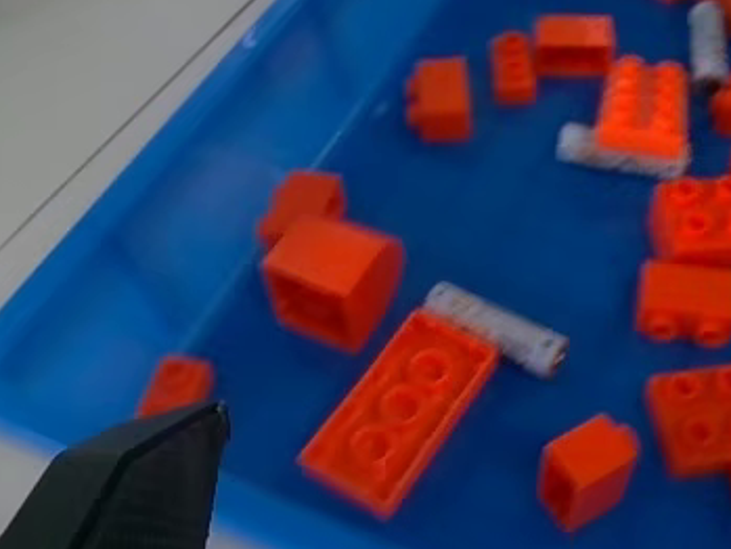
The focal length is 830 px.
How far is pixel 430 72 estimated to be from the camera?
0.324 m

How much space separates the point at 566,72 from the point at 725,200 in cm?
9.6

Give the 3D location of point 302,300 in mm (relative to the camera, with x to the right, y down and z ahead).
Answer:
(-19, 9, 259)

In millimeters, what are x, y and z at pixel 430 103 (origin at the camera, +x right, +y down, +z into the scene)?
(25, -62, 314)

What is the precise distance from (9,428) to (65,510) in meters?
0.152

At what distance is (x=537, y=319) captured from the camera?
0.267m

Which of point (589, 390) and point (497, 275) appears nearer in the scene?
point (589, 390)

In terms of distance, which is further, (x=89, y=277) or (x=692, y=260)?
(x=692, y=260)

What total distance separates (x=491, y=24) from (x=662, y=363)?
177 mm

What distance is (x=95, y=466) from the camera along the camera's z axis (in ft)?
0.247

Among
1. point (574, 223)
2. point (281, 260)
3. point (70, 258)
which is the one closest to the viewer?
point (70, 258)

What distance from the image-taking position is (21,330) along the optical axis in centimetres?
21.8

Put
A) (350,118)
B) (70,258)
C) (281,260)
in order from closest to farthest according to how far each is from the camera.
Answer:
1. (70,258)
2. (281,260)
3. (350,118)

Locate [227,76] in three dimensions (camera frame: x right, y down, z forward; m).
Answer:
(-0.042, -0.060, 0.264)

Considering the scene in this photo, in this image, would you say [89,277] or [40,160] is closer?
[89,277]

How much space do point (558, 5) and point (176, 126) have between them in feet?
0.630

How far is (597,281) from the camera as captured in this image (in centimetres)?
27.3

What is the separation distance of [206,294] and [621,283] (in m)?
0.137

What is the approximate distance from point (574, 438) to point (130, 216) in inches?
5.40

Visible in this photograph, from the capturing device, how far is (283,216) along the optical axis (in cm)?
28.5

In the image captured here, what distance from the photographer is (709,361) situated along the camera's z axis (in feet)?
0.816

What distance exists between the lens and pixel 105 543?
68mm

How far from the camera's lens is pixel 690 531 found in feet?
0.710
